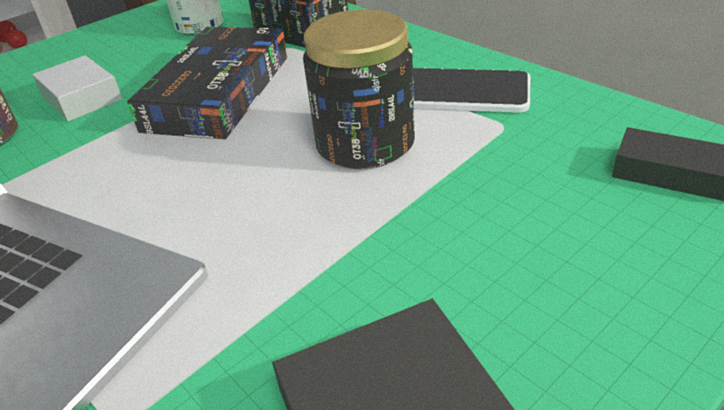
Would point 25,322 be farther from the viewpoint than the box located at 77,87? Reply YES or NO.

NO

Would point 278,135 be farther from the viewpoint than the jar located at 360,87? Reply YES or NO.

YES

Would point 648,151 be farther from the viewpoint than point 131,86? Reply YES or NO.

NO

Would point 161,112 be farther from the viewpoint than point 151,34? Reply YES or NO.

NO

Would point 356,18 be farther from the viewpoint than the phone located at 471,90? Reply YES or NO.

NO

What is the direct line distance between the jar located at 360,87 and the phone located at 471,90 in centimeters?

16.7 centimeters

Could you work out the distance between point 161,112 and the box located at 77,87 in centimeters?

11.9 centimeters

